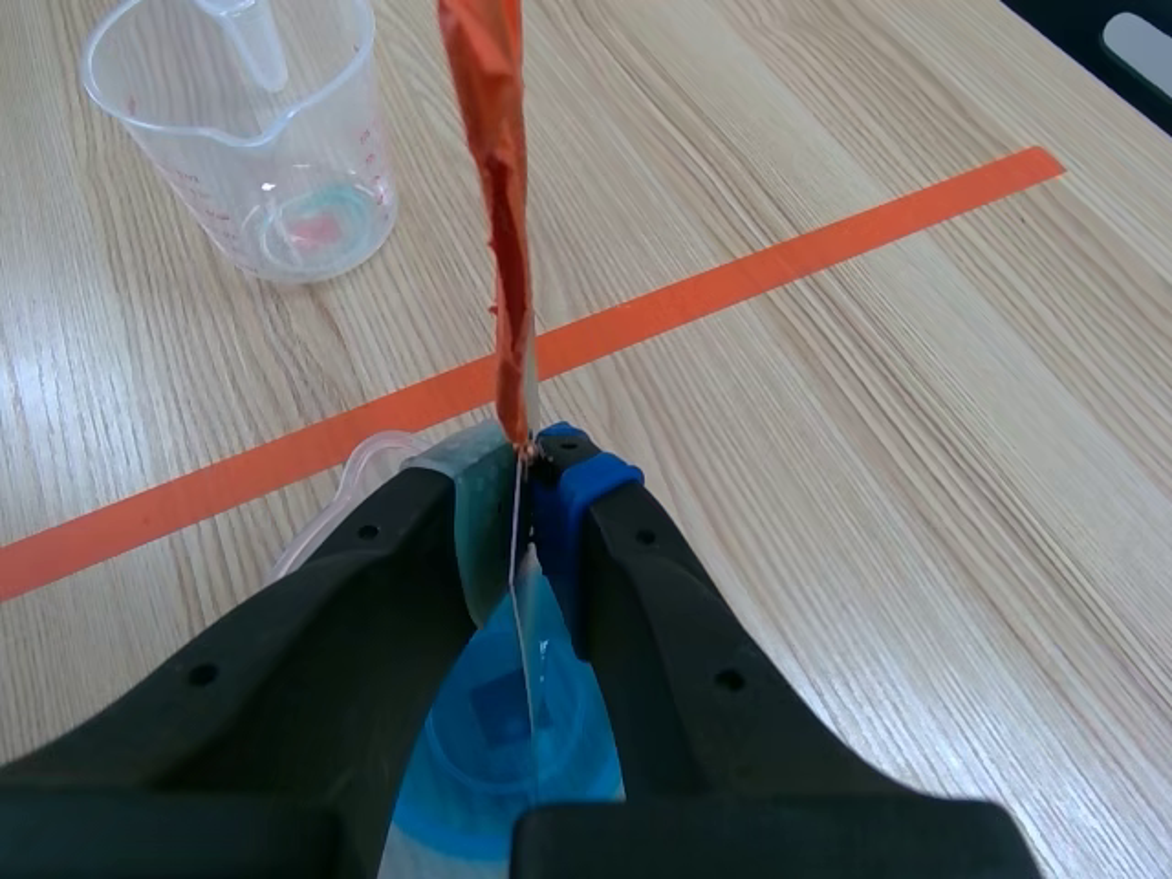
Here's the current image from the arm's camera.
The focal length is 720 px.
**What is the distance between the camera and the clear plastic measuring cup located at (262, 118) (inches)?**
Its depth is about 11.4 inches.

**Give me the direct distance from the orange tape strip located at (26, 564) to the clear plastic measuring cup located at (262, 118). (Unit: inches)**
Best guess: 7.5 inches.

